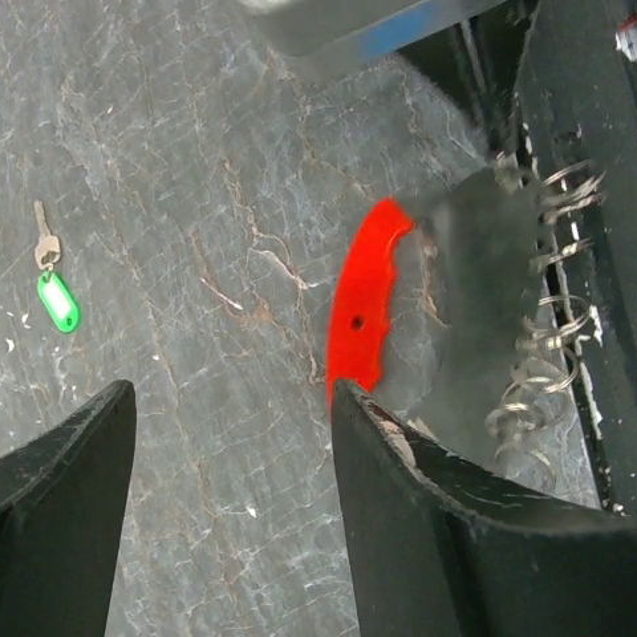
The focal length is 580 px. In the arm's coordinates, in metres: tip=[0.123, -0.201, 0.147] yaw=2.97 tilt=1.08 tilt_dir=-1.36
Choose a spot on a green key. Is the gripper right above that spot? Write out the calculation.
Green key: at (55, 295)
Spot straight below the gripper: (405, 378)
Offset right in the picture ≈ -0.239 m
Offset up in the picture ≈ 0.055 m
Picture right, in the arm's axes = (cos(yaw), sin(yaw)) = (cos(2.97), sin(2.97)) = (-0.985, 0.171)
Picture up, in the arm's axes = (-sin(yaw), cos(yaw)) = (-0.171, -0.985)
Move = offset right × picture right + offset up × picture up = -0.239 × (-0.985, 0.171) + 0.055 × (-0.171, -0.985) = (0.226, -0.095) m
Target = tip + move = (0.123, -0.201) + (0.226, -0.095) = (0.349, -0.296) m
Length of the move = √(0.226² + (-0.095)²) = 0.245 m
Lined up (within 0.02 m)? 0.245 ≥ 0.02, so no
